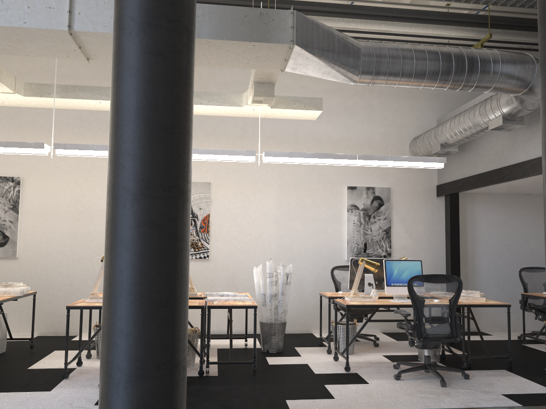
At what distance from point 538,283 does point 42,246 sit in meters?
7.55

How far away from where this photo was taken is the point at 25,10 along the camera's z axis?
3651 mm

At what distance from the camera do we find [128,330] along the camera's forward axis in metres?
2.74

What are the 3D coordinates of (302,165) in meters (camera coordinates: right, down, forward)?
(0.47, -0.74, 7.57)

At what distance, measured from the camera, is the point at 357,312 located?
21.4 ft

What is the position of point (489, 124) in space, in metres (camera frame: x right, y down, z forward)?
(2.58, -1.04, 5.63)

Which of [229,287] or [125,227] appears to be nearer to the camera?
[125,227]

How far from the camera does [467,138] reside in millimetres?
6297

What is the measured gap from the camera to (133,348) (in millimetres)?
2727

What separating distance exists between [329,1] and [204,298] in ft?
16.4

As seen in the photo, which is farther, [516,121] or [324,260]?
[324,260]

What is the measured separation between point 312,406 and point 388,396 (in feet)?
2.54

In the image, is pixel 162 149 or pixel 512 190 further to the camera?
pixel 512 190

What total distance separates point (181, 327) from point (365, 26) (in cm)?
536

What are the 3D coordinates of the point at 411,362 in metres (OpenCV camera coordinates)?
(1.50, 1.63, 5.11)

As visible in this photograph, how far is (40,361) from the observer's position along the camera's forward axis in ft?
17.7

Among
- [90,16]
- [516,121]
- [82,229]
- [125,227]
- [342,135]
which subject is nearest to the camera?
[125,227]

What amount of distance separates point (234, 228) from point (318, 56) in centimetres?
385

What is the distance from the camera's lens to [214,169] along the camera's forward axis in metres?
7.39

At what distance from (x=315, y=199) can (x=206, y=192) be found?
1.72 m

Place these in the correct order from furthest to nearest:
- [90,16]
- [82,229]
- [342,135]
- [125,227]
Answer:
[342,135], [82,229], [90,16], [125,227]

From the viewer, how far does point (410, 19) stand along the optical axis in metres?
6.47

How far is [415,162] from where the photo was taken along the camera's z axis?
612 cm
